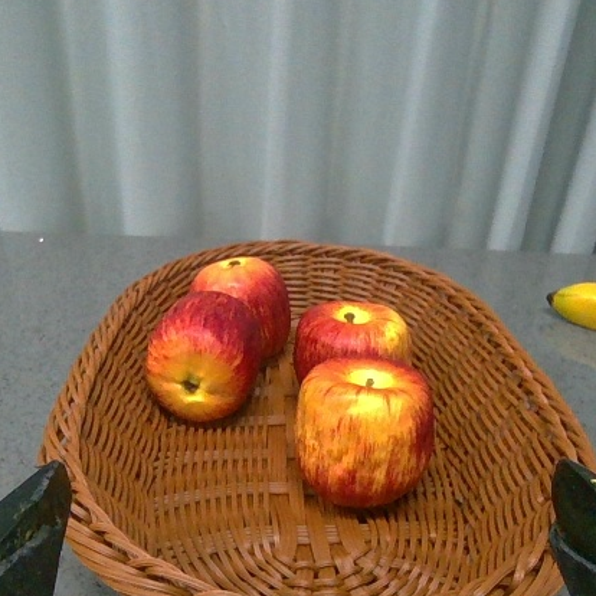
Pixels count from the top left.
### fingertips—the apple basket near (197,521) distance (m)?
0.189 m

